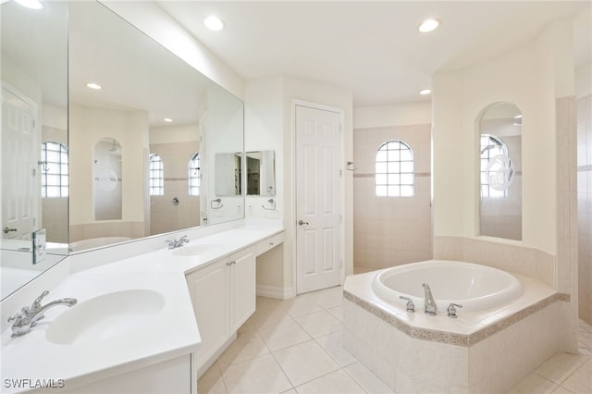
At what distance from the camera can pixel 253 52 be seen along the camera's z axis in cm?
244

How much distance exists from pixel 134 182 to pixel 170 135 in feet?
1.69

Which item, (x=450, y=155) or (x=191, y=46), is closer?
(x=191, y=46)

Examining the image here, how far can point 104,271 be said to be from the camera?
53.8 inches

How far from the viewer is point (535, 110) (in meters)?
2.17

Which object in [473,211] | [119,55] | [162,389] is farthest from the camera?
[473,211]

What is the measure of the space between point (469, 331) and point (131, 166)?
234cm

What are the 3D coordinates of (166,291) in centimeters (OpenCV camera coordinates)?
(-56, 41, 106)

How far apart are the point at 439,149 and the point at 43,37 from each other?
319 centimetres

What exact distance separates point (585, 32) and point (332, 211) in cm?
267

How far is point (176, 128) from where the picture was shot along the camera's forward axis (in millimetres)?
2086

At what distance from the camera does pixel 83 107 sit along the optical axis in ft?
4.69

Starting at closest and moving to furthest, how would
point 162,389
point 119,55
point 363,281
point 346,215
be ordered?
point 162,389 → point 119,55 → point 363,281 → point 346,215

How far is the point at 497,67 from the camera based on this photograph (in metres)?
2.41

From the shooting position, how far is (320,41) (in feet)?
7.37

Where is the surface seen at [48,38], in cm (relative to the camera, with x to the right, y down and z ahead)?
(-117, -75, 117)

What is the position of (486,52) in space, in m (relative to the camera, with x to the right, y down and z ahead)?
(1.82, -1.38, 2.35)

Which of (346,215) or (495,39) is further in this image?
(346,215)

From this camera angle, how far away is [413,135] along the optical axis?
3764 mm

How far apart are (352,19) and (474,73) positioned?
1.54m

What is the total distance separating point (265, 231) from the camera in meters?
2.66

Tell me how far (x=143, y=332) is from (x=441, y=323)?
1.53 metres
